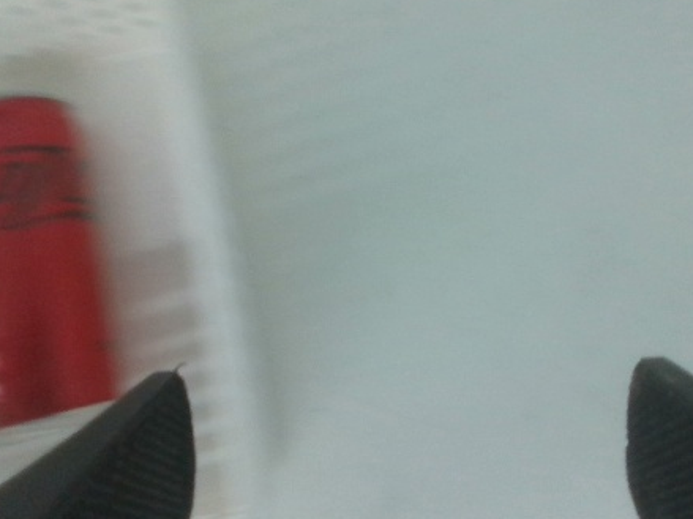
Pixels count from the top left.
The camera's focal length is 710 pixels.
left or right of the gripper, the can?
left
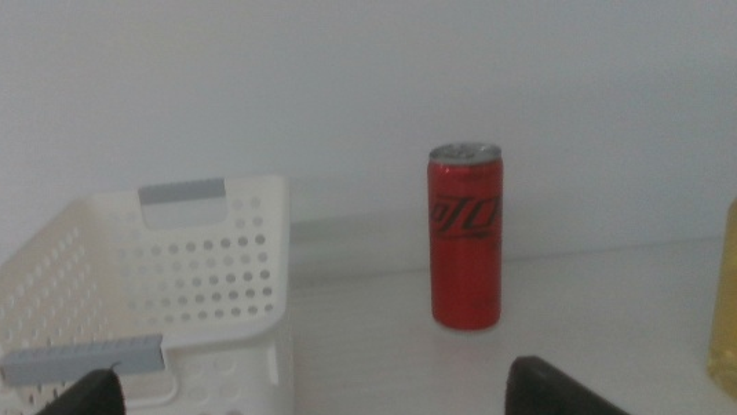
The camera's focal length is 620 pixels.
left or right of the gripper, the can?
right
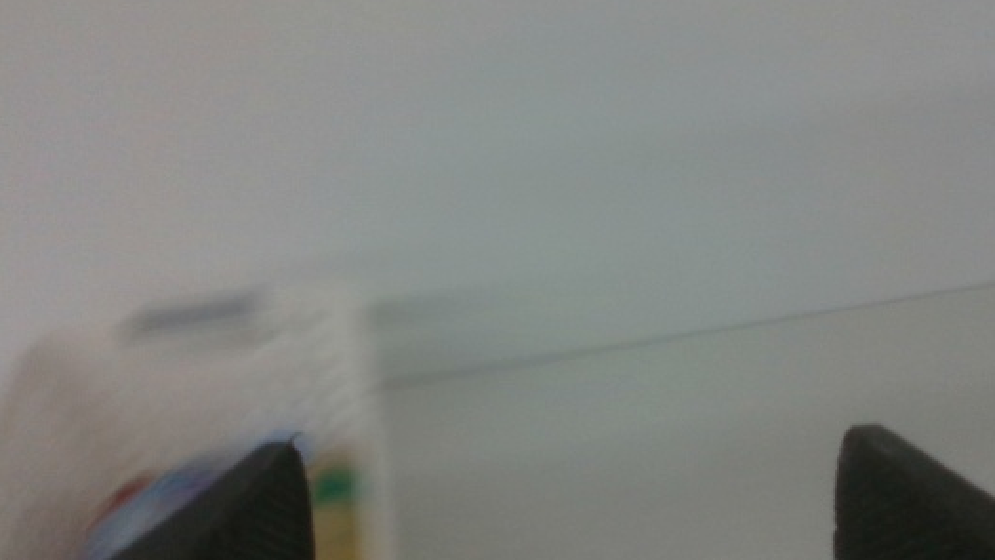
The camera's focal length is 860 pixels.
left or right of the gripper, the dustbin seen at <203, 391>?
left
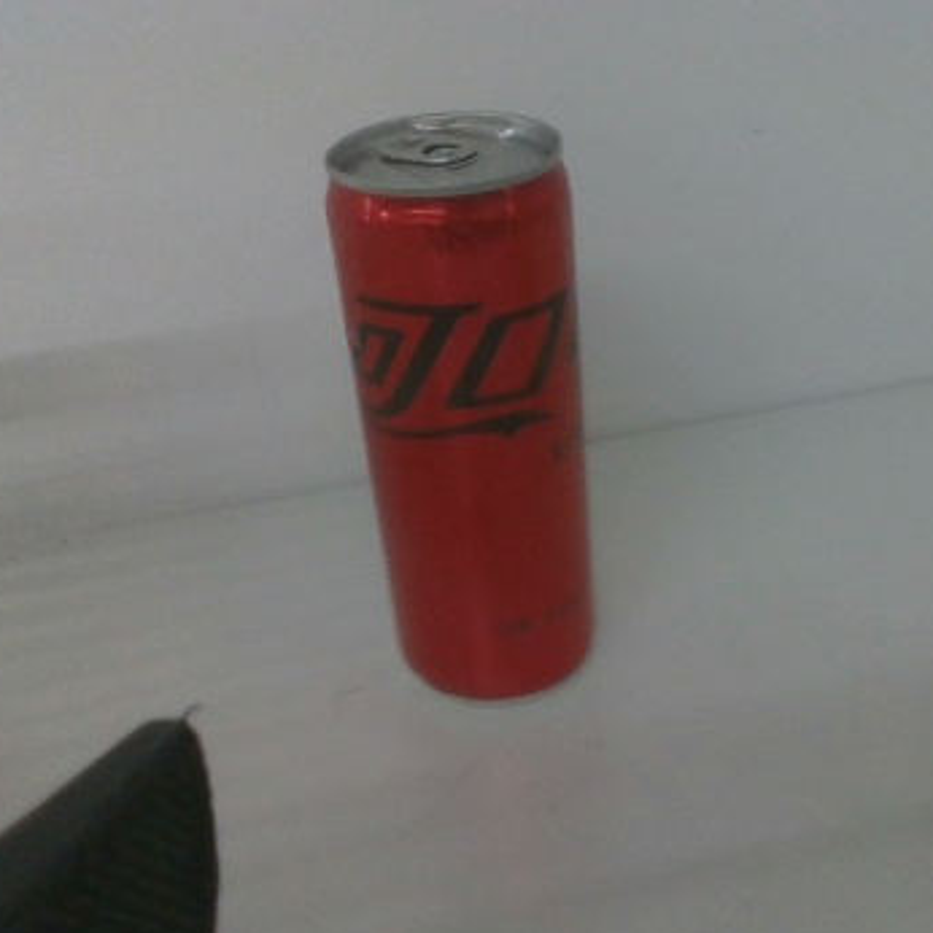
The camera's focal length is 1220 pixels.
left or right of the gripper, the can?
left
